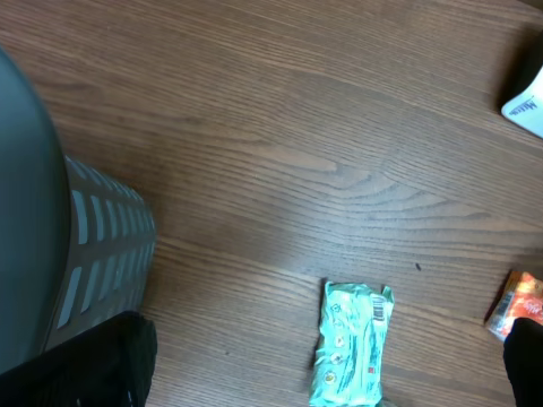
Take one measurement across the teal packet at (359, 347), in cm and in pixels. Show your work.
Physical size ≈ 6.5 cm
Edges: (319, 342), (383, 350)
Size in the image = sqrt((383 - 319)^2 + (350 - 342)^2) = 64 px
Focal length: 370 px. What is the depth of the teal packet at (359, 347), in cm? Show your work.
Depth = focal length * physical size / size in the image = 370 * 6.5 / 64 = 37.6 cm
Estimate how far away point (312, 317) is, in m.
0.388
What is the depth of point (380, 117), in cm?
40.6
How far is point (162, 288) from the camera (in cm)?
36.6
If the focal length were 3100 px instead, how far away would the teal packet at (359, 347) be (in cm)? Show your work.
Depth = focal length * physical size / size in the image = 3100 * 6.5 / 64 = 314.8 cm
